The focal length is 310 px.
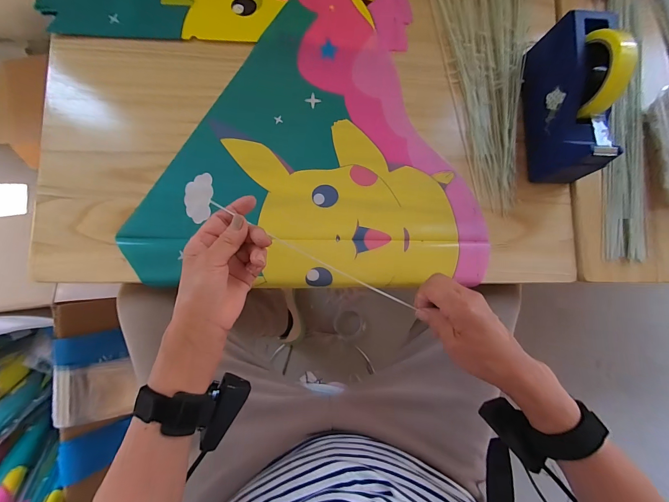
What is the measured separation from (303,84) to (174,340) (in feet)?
1.293

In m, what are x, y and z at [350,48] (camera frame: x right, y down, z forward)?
(0.024, -0.311, 0.480)

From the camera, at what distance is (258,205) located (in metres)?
0.448

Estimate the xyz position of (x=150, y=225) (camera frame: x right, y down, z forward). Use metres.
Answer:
(-0.255, -0.036, 0.430)

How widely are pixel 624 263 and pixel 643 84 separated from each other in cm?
29.8

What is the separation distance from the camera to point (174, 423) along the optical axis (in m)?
0.278

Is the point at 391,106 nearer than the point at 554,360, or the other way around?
the point at 391,106

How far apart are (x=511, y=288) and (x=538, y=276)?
0.042 metres

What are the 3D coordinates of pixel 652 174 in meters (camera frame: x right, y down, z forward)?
(0.475, -0.115, 0.476)

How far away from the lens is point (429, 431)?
42.0 centimetres

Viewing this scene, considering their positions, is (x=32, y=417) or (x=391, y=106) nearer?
(x=391, y=106)

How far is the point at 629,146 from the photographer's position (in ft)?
1.577

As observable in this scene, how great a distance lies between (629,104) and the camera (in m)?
0.483

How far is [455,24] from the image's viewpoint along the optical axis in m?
0.488

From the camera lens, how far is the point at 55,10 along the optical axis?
0.445 metres

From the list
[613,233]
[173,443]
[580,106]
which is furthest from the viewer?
[613,233]

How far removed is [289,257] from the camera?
17.44 inches

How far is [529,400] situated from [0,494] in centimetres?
80.5

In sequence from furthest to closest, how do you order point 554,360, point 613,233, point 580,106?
1. point 554,360
2. point 613,233
3. point 580,106

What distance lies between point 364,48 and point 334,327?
70.7cm

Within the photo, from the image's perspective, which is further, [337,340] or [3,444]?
[337,340]

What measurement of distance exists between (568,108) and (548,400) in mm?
361

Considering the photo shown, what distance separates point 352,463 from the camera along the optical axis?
1.094ft
